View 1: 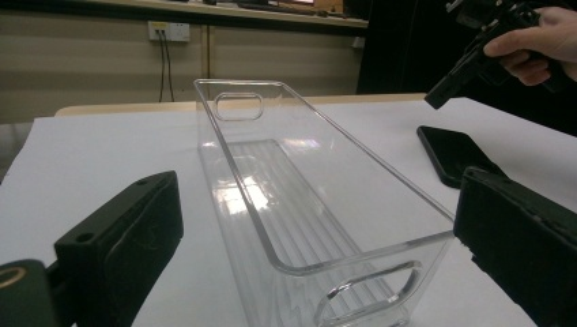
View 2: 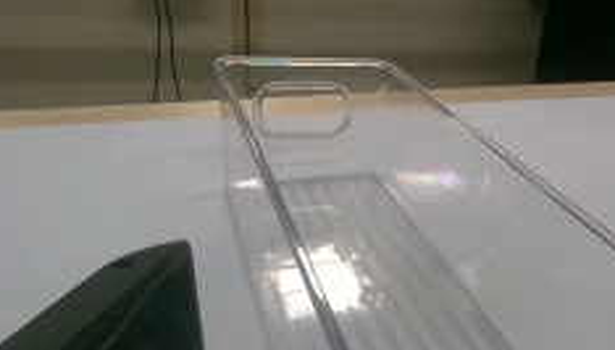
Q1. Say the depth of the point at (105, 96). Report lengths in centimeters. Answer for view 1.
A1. 132 cm.

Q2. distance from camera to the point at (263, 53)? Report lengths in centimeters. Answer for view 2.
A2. 163 cm.

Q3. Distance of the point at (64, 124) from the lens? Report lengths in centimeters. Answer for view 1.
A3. 34 cm.

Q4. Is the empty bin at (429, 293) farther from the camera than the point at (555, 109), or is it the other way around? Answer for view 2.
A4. The point at (555, 109).

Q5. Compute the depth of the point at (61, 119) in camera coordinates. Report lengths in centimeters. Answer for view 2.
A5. 49 cm.

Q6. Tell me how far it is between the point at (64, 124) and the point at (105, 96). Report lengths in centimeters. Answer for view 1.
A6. 116 cm.

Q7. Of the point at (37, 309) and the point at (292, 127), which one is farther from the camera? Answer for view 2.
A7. The point at (292, 127).

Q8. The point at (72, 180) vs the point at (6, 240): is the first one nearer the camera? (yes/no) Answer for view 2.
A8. No.

